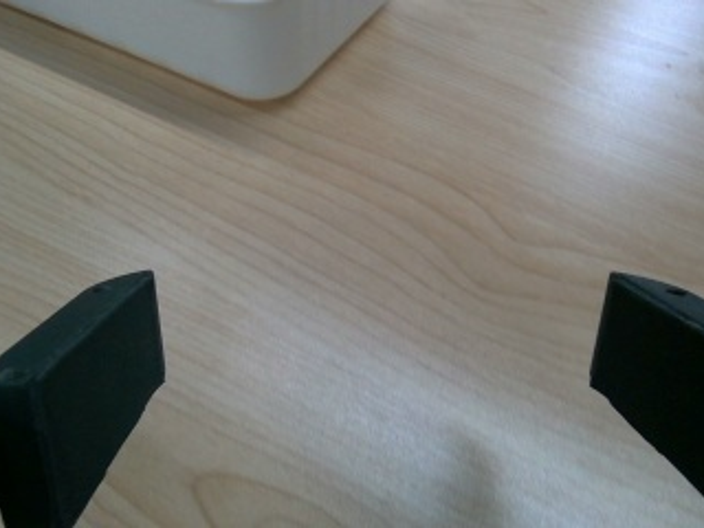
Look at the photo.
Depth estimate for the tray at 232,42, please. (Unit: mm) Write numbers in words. one hundred seventy-four millimetres
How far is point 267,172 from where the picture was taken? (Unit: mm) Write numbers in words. one hundred eighty-four millimetres
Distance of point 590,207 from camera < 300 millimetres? yep
